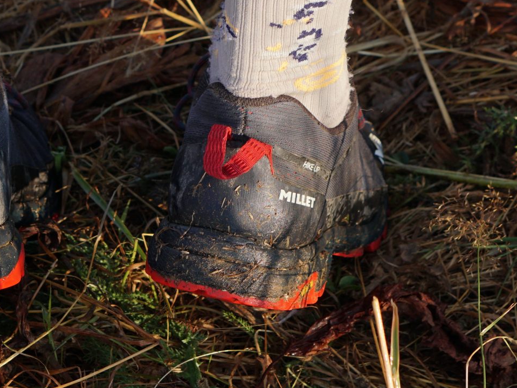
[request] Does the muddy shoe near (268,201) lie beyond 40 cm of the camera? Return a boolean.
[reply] True
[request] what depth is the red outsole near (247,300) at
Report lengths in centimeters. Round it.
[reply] The camera is 60 cm from the red outsole near (247,300).
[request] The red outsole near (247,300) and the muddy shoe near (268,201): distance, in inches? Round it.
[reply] About 2 in, straight-line.
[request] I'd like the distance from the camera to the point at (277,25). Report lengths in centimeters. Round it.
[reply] That's 58 cm.
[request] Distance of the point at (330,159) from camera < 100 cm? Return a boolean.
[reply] True
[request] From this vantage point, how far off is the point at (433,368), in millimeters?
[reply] Roughly 625 mm.
